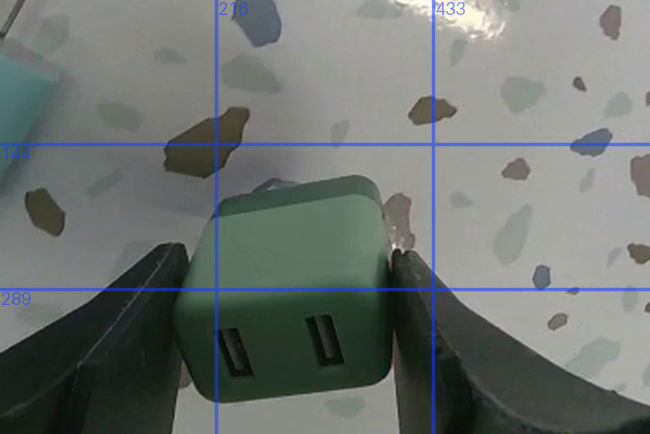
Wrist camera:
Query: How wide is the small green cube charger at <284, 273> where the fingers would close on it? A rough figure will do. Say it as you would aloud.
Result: Four centimetres
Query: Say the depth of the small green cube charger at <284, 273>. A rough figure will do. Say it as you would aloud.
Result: Twelve centimetres
